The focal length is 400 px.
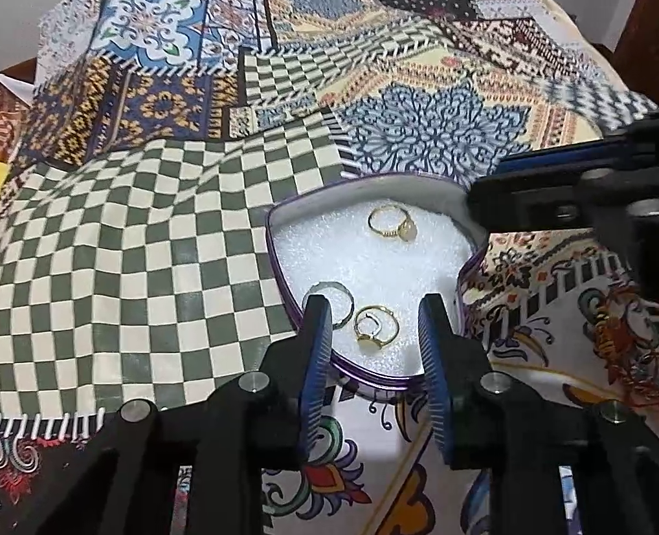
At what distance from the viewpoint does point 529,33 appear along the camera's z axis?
0.45 meters

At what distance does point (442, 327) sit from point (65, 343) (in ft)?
0.58

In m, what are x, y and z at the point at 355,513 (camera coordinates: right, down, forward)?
(0.007, 0.097, 0.135)

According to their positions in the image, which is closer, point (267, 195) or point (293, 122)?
point (267, 195)

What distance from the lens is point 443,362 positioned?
92 millimetres

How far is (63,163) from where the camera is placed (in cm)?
24.9

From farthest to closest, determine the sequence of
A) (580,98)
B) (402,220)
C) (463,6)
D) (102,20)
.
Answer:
1. (463,6)
2. (102,20)
3. (580,98)
4. (402,220)

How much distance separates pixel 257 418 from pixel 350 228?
0.393ft

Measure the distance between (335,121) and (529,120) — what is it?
5.21 inches

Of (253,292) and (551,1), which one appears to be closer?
(253,292)

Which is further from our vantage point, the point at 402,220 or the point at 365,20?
the point at 365,20

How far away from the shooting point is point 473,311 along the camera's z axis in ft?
0.59

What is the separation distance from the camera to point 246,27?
0.39 metres

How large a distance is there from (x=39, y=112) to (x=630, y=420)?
47.7 cm

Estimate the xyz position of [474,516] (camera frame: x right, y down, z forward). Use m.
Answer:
(0.048, 0.094, 0.118)

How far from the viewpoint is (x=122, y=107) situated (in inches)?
11.66

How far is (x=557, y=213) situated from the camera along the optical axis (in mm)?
92

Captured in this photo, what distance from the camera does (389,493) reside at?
0.14 metres

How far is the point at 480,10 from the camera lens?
467 millimetres

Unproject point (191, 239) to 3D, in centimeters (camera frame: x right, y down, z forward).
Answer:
(-7.3, -1.3, 20.1)

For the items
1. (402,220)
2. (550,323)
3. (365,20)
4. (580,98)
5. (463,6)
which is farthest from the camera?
(463,6)

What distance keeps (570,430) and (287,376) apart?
0.06 m

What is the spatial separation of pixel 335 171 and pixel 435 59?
0.504 ft
